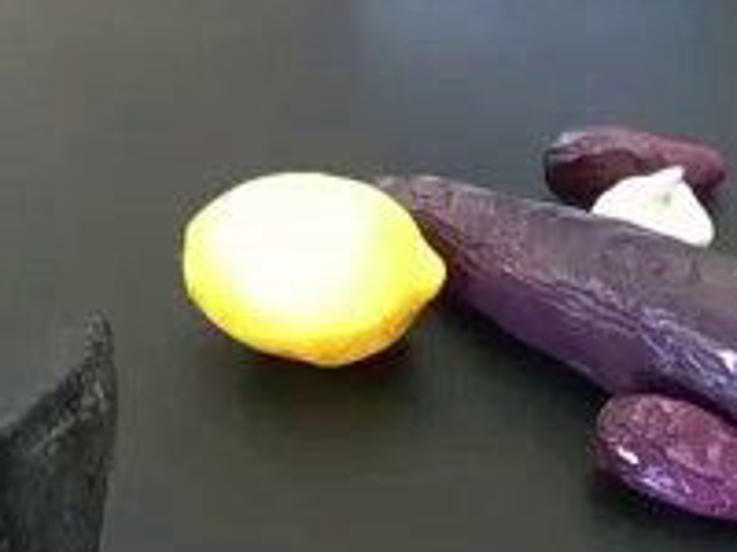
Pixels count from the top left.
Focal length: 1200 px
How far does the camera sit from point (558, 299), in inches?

I'd say 12.7 inches.

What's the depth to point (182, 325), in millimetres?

Approximately 356 millimetres.

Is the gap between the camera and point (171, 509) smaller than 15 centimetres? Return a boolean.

False

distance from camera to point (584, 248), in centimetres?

The camera is 32.7 centimetres from point (584, 248).

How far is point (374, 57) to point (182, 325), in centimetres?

Roughly 17.3 centimetres.

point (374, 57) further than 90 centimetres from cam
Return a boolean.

False

